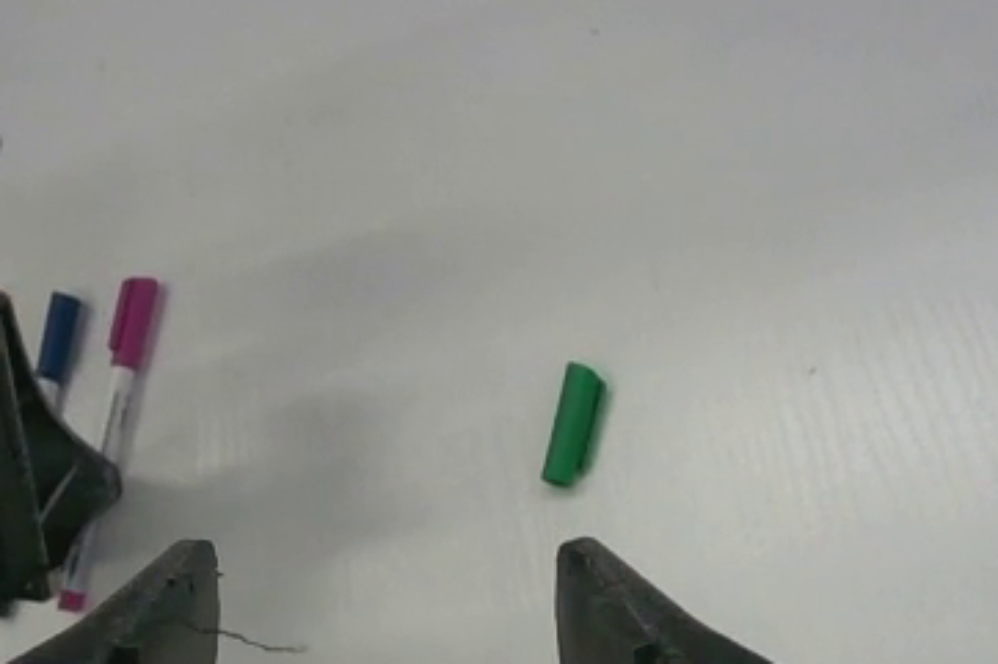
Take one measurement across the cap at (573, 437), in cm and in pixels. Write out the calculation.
Actual span ≈ 4.2 cm
Edge pixels: (562, 489), (589, 369)
Apparent span = √((589 − 562)² + (489 − 369)²) = 123 px
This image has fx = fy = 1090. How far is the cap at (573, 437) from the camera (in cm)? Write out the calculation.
Distance from the camera = focal length × actual span ÷ apparent span = 1090 × 4.2 ÷ 123 = 37.2 cm
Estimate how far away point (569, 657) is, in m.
0.136
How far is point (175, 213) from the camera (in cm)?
46.7
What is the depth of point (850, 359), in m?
0.346
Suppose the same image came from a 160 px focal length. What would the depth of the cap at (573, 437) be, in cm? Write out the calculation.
Distance from the camera = focal length × actual span ÷ apparent span = 160 × 4.2 ÷ 123 = 5.5 cm
